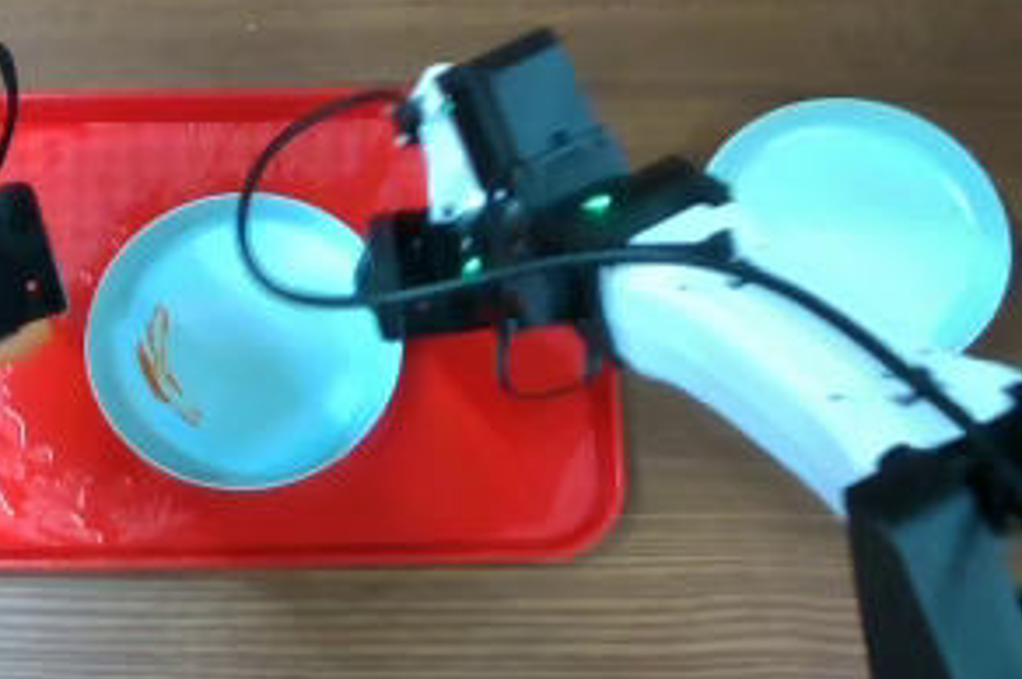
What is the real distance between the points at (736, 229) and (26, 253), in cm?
32.8
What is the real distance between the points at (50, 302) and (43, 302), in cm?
0.3
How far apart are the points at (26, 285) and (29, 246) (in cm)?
1.8
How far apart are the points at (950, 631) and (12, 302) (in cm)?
45.0
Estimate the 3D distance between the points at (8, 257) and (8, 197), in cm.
2.8
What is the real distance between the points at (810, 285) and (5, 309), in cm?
37.0
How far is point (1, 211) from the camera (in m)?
0.746
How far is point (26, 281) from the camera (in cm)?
74.8
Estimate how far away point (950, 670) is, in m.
0.470
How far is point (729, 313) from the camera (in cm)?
57.7
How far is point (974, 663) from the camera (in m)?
0.472
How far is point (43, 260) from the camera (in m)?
0.748
